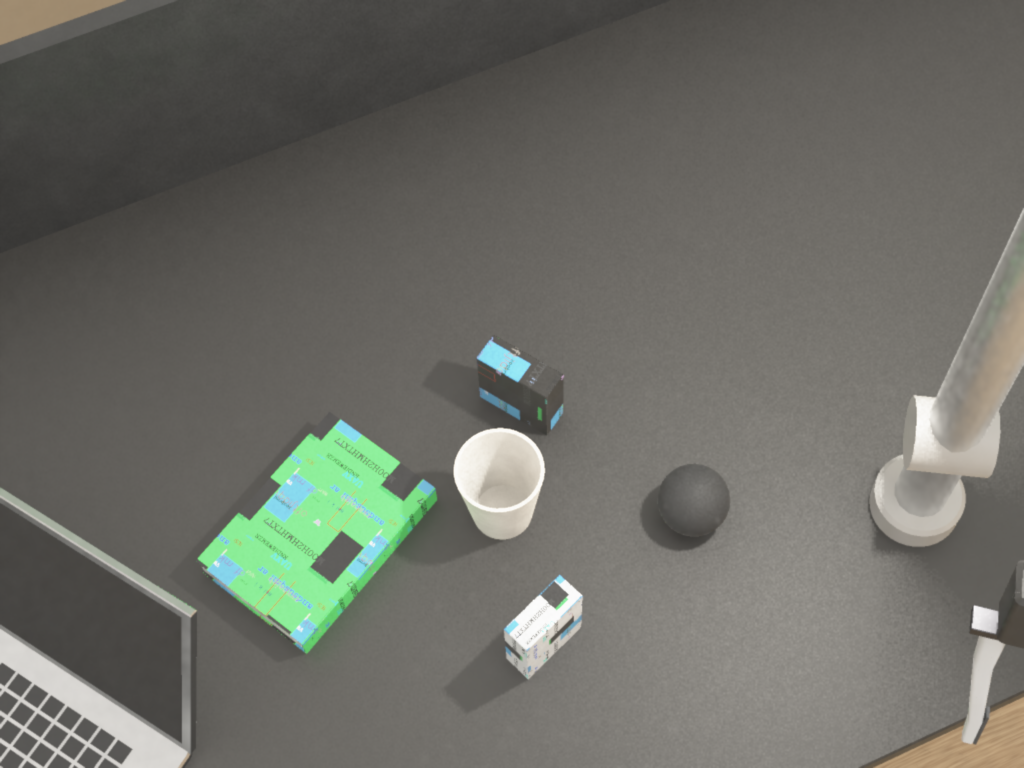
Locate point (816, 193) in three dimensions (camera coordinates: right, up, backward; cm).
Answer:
(31.3, 19.6, -168.6)

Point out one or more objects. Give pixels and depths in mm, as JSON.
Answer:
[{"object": "cup", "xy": [500, 481], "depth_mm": 1543}]

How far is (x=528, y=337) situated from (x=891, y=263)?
1.226 ft

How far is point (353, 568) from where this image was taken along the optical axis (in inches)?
58.63

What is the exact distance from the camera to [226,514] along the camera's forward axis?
1547 mm

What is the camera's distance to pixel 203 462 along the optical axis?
1571 millimetres

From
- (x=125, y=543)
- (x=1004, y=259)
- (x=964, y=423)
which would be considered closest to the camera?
(x=1004, y=259)

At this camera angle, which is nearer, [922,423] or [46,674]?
[922,423]

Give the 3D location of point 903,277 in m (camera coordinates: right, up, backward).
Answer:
(0.392, 0.107, -1.640)

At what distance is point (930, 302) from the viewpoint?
5.339 ft

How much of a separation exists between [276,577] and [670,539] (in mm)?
365

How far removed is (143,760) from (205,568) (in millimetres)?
177

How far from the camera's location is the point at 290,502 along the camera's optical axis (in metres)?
1.52

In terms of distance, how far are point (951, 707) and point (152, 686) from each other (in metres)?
0.70

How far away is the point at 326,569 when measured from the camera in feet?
4.89

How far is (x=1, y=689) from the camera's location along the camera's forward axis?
4.807 ft

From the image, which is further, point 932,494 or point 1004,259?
point 932,494

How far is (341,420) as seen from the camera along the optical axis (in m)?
1.55
